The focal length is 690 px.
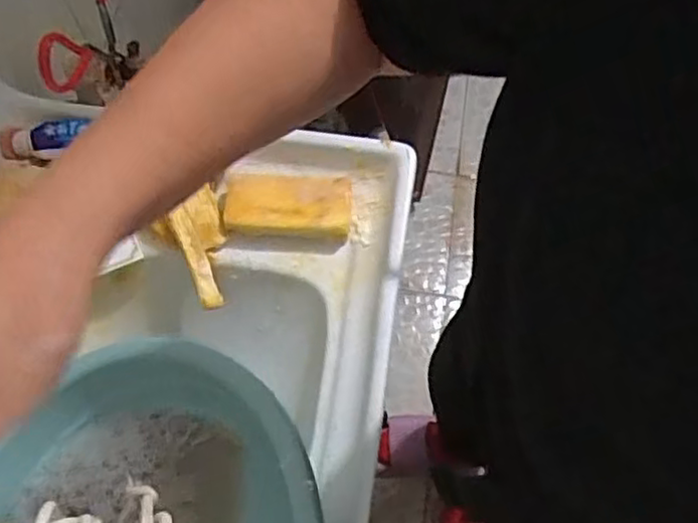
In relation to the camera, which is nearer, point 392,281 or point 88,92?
point 392,281

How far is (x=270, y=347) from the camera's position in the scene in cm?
73.7

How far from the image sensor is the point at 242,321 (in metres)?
0.737

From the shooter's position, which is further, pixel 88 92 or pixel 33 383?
pixel 88 92

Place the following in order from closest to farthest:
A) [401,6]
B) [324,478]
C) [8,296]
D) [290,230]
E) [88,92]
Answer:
1. [8,296]
2. [401,6]
3. [324,478]
4. [290,230]
5. [88,92]

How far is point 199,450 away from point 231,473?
0.042 m

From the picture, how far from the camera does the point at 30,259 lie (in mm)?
242

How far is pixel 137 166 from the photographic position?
10.62 inches

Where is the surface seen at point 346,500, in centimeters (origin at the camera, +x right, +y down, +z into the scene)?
(-0.2, 21.2, 62.0)

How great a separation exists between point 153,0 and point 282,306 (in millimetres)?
699

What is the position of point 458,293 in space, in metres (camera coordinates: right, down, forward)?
(0.241, 0.069, 1.518)

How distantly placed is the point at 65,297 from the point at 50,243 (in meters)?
0.020

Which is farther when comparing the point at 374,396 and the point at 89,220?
the point at 374,396

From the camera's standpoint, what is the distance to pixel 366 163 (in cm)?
72.2

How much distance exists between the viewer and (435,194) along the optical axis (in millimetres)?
1569

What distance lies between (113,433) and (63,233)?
0.484 m

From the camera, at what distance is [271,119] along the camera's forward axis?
12.76 inches

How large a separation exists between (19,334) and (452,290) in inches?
52.54

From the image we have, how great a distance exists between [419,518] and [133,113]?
49.37 inches

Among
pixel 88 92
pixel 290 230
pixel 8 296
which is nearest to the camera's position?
pixel 8 296

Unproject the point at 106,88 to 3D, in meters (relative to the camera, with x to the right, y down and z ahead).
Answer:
(-0.276, -0.197, 0.776)

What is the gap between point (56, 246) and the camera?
0.247m

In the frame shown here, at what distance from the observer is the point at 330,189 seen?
71.2cm
